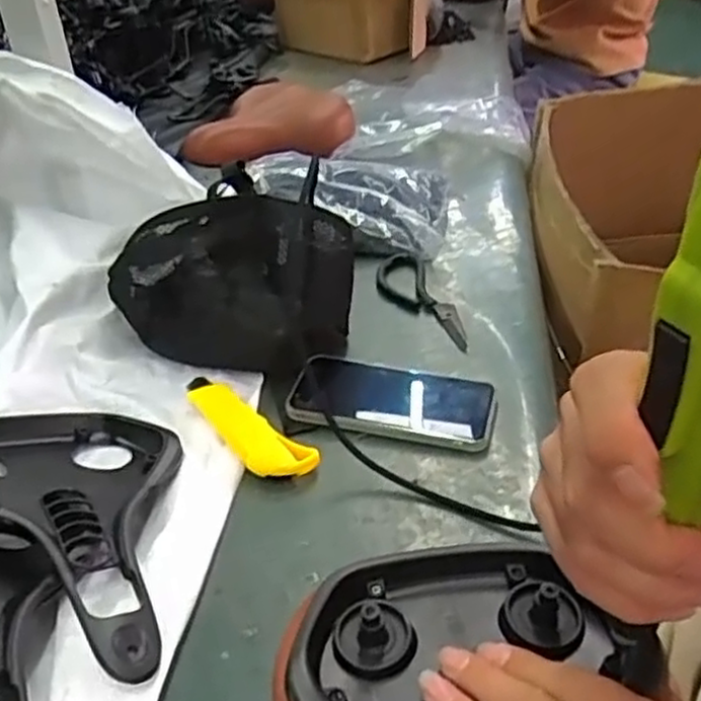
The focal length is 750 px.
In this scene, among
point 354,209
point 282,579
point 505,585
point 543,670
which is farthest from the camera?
point 354,209

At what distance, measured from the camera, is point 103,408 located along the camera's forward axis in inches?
23.93

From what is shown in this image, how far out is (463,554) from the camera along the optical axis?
0.433m

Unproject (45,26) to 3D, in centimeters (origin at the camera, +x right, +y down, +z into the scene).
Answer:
(-30.9, -32.7, 75.7)

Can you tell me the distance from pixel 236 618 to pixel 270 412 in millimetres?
194

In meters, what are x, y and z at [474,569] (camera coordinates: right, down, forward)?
(0.071, 0.126, 0.430)

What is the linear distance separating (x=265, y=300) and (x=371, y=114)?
61.1 cm

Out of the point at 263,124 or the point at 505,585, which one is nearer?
the point at 505,585

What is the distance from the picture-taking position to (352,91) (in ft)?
4.035

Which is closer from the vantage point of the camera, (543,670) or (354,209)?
(543,670)

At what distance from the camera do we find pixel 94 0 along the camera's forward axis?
1175 millimetres

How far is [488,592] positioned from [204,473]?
234mm

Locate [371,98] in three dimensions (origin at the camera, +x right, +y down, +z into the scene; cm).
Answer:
(3.4, -41.1, 122.3)

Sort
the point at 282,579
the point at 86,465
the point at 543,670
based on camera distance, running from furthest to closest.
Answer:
1. the point at 86,465
2. the point at 282,579
3. the point at 543,670

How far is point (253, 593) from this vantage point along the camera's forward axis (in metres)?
0.480

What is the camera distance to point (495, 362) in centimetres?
65.2

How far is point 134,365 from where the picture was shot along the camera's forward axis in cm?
65.3

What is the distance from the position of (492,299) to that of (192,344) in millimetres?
293

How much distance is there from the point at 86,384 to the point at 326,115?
554 millimetres

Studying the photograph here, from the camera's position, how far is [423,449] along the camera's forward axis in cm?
57.8

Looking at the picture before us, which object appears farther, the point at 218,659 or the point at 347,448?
the point at 347,448

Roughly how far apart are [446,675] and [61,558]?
9.43 inches

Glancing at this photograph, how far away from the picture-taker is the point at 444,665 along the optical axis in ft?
1.228
